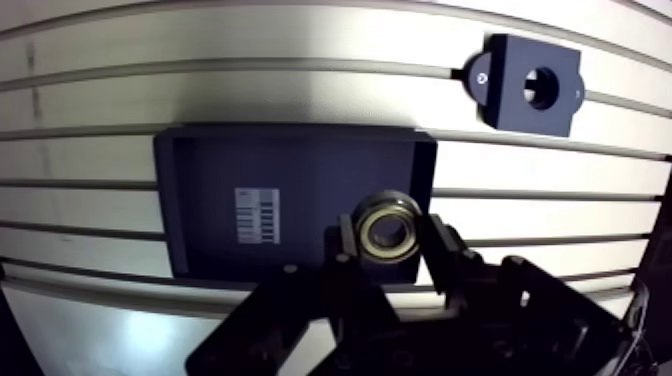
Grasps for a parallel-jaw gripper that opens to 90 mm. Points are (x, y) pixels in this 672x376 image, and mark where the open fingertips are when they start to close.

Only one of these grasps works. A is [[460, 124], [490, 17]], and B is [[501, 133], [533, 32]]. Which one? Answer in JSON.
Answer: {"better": "B", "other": "slips"}

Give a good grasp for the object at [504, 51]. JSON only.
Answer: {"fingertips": [[511, 136], [524, 29]]}

